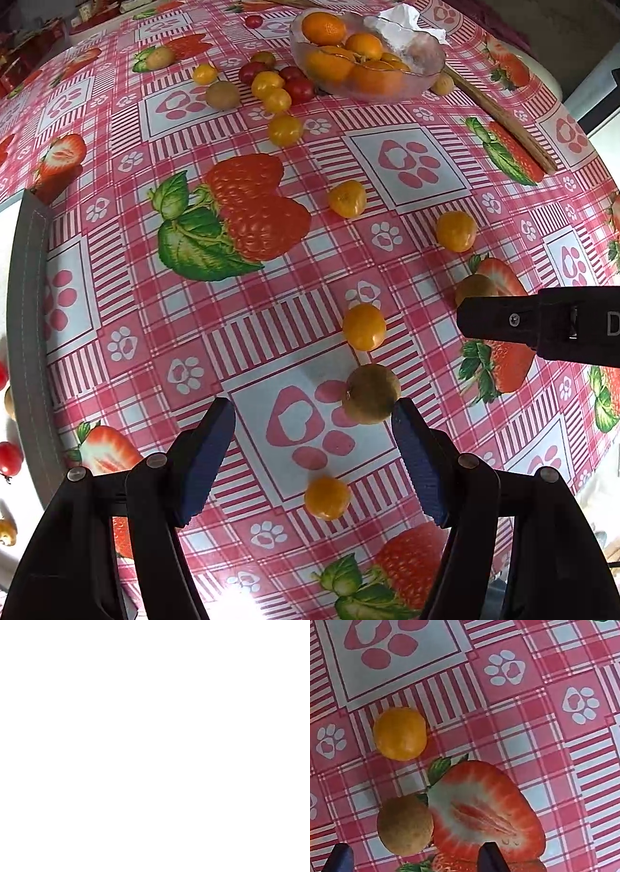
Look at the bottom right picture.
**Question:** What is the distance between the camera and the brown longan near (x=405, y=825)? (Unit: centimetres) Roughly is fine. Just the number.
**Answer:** 12

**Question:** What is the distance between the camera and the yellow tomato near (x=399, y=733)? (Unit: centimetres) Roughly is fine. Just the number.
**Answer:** 12

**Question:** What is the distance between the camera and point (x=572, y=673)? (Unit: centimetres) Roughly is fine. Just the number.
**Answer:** 14

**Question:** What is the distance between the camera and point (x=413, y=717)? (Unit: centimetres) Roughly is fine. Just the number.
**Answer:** 13

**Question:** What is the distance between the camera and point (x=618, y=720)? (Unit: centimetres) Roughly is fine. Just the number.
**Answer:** 13

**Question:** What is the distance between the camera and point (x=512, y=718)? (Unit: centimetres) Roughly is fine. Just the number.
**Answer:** 14

